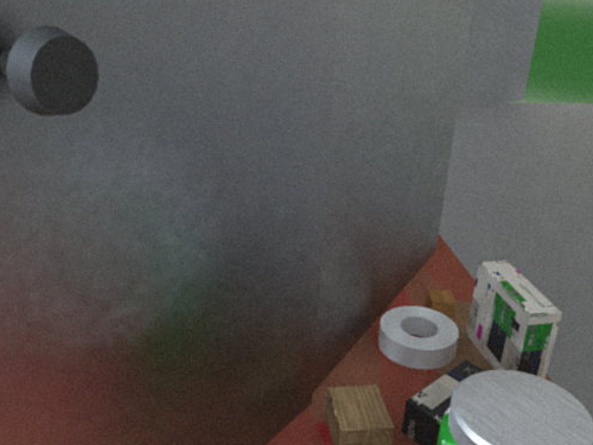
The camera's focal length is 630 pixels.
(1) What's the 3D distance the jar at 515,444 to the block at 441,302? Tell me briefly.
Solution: I get 28.2 centimeters.
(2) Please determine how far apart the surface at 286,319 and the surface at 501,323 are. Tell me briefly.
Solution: Looks like 19.7 centimeters.
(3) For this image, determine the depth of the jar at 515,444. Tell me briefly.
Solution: Depth: 29.0 centimeters.
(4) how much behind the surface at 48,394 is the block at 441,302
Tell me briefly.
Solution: Close to 30.8 centimeters.
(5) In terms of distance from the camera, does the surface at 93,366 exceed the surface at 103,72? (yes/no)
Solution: Yes
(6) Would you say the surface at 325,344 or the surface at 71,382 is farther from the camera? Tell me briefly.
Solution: The farther one is the surface at 325,344.
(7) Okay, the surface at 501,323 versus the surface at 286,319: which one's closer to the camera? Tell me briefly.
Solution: The surface at 286,319 is closer to the camera.
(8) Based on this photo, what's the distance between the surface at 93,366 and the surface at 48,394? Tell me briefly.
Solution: ~2.2 centimeters
